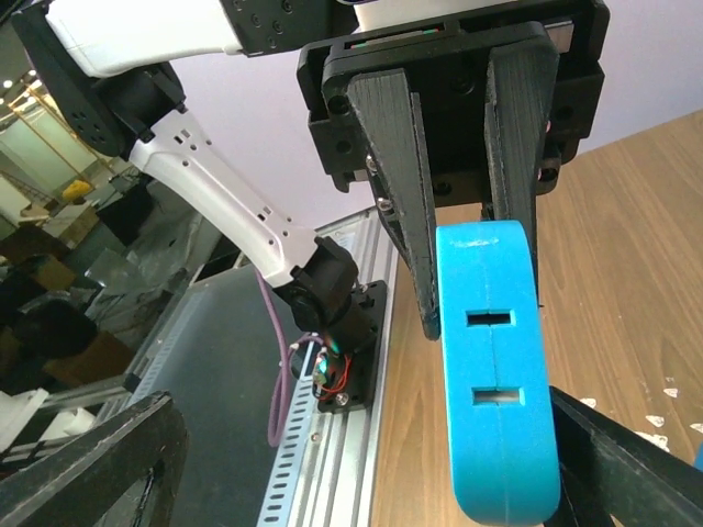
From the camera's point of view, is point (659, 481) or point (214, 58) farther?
point (214, 58)

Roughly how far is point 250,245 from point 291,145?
34.4 centimetres

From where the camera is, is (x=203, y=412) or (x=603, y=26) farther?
(x=203, y=412)

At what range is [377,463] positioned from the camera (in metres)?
0.416

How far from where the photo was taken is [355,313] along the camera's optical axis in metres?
0.510

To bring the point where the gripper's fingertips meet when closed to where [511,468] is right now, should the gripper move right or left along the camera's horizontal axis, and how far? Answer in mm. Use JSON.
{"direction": "right", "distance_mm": 24}

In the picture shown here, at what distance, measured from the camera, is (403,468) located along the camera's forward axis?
0.398 m

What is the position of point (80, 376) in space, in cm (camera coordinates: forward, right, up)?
(214.7, -137.5, -55.9)

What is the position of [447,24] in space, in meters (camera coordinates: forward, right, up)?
(0.140, 0.031, 0.079)

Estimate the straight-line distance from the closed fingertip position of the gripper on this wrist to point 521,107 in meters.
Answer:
0.093

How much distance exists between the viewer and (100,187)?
3832 millimetres

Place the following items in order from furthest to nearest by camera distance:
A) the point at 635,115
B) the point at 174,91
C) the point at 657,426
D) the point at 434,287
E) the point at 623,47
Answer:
the point at 635,115 > the point at 623,47 > the point at 174,91 > the point at 657,426 > the point at 434,287

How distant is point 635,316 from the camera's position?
0.388 meters

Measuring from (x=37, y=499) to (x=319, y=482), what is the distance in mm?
425

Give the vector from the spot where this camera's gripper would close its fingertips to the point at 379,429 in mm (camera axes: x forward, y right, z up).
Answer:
(347, 27, -137)

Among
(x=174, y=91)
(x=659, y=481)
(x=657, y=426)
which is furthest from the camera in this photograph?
(x=174, y=91)

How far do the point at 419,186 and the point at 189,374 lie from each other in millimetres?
694

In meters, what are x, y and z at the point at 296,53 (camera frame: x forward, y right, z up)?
(0.627, -0.084, 0.311)

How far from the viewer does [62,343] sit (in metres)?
2.102

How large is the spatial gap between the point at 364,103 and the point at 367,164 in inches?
1.25

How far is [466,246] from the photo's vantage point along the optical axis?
0.079m

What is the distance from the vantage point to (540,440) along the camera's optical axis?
66 mm

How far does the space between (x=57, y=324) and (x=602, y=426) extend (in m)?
2.551

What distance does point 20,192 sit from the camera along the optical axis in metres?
3.555

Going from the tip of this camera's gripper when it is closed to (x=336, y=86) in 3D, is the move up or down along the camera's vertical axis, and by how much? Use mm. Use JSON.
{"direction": "up", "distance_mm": 91}

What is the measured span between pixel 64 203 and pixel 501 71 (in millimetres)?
4489

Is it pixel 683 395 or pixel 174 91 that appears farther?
pixel 174 91
